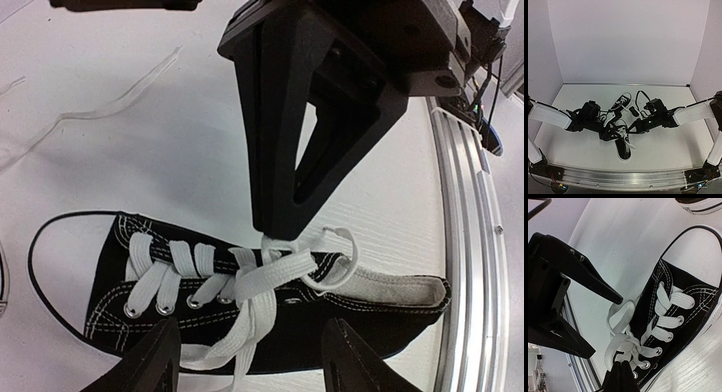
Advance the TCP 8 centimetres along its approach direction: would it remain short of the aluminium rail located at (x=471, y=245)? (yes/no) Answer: Yes
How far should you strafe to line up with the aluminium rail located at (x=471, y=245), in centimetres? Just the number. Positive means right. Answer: 21.6
